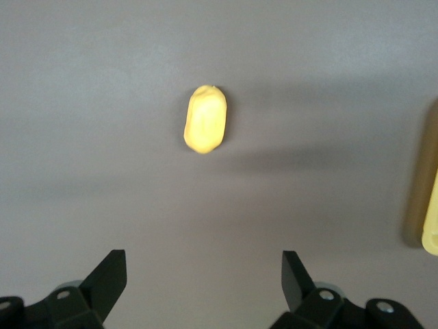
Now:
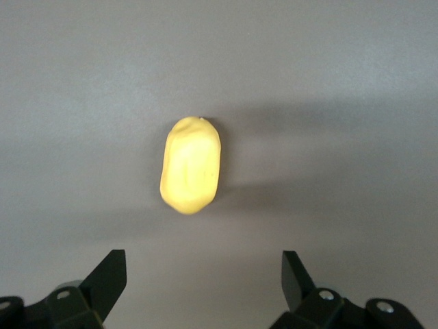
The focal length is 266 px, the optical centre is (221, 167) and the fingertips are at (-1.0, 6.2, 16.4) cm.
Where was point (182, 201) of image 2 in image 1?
[199, 144]
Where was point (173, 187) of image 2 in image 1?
[194, 133]
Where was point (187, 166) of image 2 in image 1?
[205, 120]
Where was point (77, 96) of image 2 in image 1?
[125, 69]
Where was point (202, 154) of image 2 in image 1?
[215, 112]
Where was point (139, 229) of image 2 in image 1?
[167, 165]
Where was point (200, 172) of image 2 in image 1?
[213, 125]
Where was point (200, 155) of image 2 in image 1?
[213, 112]
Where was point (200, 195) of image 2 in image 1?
[212, 139]
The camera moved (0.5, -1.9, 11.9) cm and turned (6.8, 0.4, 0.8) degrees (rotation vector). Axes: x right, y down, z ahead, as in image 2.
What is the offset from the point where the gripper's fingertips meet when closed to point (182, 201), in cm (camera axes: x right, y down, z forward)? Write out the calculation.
Same point in image 1: (199, 144)
Lens distortion: small
Without the rotation = (199, 144) rotated by (-6.8, -0.4, -0.8) degrees = (197, 176)
Parallax in y = 176 - 201 = -25 px
Pixels from centre = 176 - 167 = 9 px
Depth = (focal length * move down - pixels from centre * move ahead) / parallax = (266 * (-1.9) - 9 * 11.9) / (-25) = (-505.4 - 107.1) / (-25) = -612.5 / (-25) = 24.5 cm
Right of the camera = (x - centre x) * depth / focal length = (182 - 221) * 24.5 / 266 = -3.6 cm
Down from the camera = (y - centre y) * depth / focal length = (201 - 167) * 24.5 / 266 = 3.1 cm
From the fingertips = (right, down, depth) - fingertips = (-3.6, 3.1, 24.5) - (-1.0, 6.2, 16.4) = (-2.6, -3.1, 8.1) cm
Between the fingers? no
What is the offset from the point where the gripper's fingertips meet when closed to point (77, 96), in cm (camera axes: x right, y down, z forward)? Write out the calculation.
Same point in image 1: (125, 69)
Lens distortion: small
Without the rotation = (125, 69) rotated by (-6.8, -0.4, -0.8) degrees = (125, 105)
Parallax in x = 125 - 77 = 48 px
Pixels from centre = 125 - 221 = -96 px
Depth = (focal length * move right - pixels from centre * move ahead) / parallax = (266 * 0.5 - (-96) * 11.9) / 48 = (133 - (-1142.4)) / 48 = 1275.4 / 48 = 26.6 cm
Right of the camera = (x - centre x) * depth / focal length = (77 - 221) * 26.6 / 266 = -14.4 cm
Down from the camera = (y - centre y) * depth / focal length = (96 - 167) * 26.6 / 266 = -7.1 cm
From the fingertips = (right, down, depth) - fingertips = (-14.4, -7.1, 26.6) - (-1.0, 6.2, 16.4) = (-13.4, -13.3, 10.2) cm
Between the fingers? no
